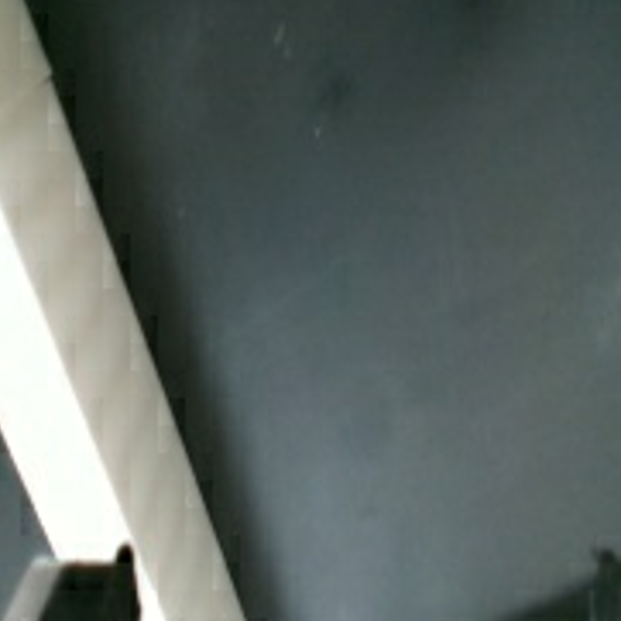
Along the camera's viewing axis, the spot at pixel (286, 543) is 16.6 centimetres out.
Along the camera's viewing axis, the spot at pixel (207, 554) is 16.3 centimetres out.
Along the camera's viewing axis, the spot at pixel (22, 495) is 17.2 centimetres out.
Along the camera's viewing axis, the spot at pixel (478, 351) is 14.3 centimetres out.
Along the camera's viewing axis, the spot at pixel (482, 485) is 15.3 centimetres out.
